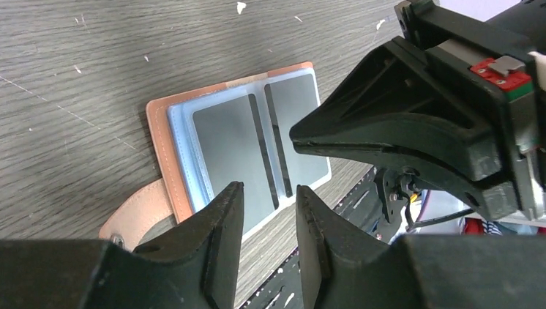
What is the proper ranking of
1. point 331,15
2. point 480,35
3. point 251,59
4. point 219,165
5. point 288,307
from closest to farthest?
point 480,35
point 219,165
point 251,59
point 288,307
point 331,15

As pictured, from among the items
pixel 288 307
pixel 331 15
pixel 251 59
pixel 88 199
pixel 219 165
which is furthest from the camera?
pixel 331 15

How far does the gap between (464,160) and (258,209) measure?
13.4 centimetres

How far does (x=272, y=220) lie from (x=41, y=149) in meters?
0.16

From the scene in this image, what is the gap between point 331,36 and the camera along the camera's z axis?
299mm

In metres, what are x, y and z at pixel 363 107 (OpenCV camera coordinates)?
(0.050, -0.026, 0.176)

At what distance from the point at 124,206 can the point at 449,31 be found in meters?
0.17

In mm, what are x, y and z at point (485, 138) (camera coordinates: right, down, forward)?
(71, -5, 105)

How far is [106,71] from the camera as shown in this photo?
15.1 centimetres

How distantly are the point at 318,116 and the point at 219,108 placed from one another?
2.38 inches

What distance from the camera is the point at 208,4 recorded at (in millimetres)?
195

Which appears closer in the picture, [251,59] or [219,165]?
[219,165]

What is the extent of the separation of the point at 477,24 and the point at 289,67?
0.14 m

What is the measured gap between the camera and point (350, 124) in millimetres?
164

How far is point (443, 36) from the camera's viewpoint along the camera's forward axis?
14.2 centimetres

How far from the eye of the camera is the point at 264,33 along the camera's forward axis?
0.23 meters

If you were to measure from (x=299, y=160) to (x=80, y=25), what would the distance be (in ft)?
0.53

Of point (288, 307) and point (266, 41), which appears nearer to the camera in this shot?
point (266, 41)

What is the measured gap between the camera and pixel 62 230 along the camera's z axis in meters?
0.14

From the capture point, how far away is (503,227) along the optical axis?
2.254 feet

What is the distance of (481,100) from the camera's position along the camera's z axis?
0.11 metres

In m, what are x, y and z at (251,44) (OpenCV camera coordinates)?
(-0.015, -0.078, 0.223)

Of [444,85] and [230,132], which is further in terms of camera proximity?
[230,132]
